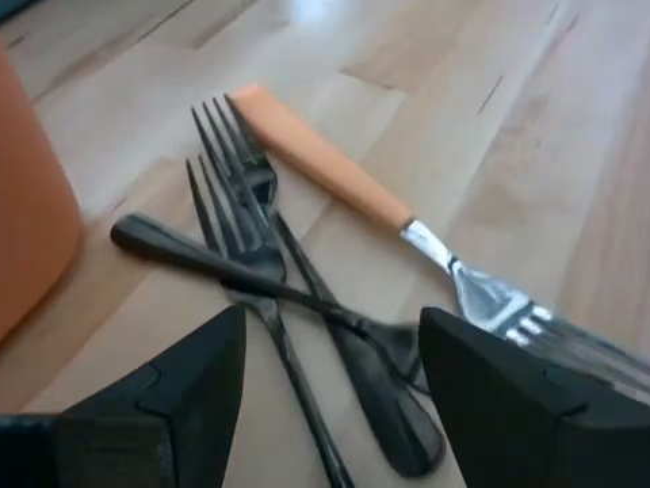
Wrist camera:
How far ahead along the tool axis is the forks at (249, 244) from the TCP, in centimetres? Just the number.
Answer: 6.6
Compared with the jaws, is the forks at (249, 244) on the left or the right?
Answer: left
